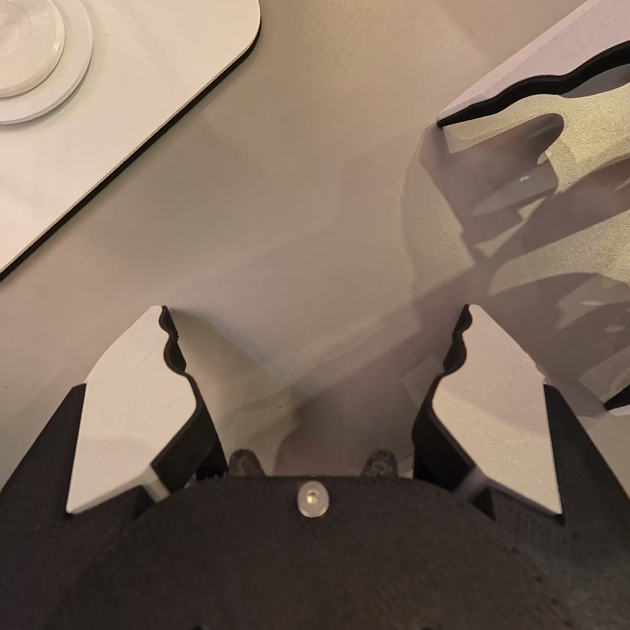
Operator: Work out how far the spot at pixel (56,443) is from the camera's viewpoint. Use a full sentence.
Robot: From the look of it, the spot at pixel (56,443) is 0.062 metres from the camera.
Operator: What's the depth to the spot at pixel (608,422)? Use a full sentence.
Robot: The range from the camera to the spot at pixel (608,422) is 0.131 metres.
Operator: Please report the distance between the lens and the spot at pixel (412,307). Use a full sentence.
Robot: Looking through the camera, the spot at pixel (412,307) is about 0.138 metres away.
